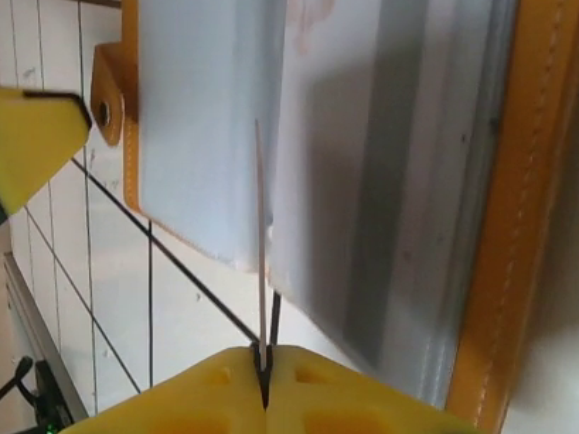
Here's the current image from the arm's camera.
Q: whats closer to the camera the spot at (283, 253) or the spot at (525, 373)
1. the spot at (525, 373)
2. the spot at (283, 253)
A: 1
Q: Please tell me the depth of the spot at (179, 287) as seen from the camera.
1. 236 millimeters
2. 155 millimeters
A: 1
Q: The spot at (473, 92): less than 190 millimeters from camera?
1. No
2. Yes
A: 2
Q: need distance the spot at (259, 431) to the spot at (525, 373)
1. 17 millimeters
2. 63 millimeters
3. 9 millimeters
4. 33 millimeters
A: 2
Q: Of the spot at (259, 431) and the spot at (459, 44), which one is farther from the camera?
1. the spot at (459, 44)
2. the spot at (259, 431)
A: 1
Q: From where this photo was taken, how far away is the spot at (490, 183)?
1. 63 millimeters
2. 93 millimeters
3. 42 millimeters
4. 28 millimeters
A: 2
